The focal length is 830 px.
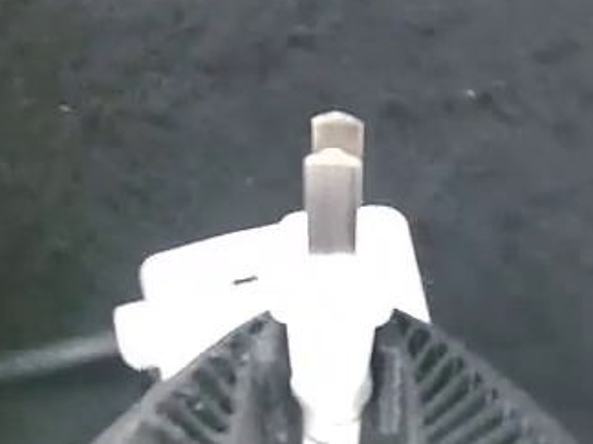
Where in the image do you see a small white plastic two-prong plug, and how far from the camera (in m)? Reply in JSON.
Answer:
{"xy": [341, 265], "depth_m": 0.119}

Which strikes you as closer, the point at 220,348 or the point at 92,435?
the point at 220,348

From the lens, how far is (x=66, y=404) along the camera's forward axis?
173mm

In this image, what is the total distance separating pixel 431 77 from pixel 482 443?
0.334 ft

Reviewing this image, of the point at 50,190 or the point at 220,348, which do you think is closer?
the point at 220,348

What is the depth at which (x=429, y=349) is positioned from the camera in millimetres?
115

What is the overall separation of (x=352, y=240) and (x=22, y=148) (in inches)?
3.47

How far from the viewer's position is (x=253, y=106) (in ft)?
0.587

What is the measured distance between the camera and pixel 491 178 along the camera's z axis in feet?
0.581

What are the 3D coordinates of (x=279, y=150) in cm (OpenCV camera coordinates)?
(-0.4, -1.5, 17.8)

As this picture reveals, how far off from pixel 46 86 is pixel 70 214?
0.089 feet

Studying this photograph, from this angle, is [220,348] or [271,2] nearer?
[220,348]

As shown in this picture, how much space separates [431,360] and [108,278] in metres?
0.084

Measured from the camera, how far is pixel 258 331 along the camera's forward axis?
0.121m

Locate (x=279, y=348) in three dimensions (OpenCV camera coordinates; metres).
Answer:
(-0.002, 0.018, 0.119)

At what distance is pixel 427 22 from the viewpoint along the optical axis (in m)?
0.180

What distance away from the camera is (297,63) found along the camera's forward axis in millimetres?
180

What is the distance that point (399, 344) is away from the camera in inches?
4.63
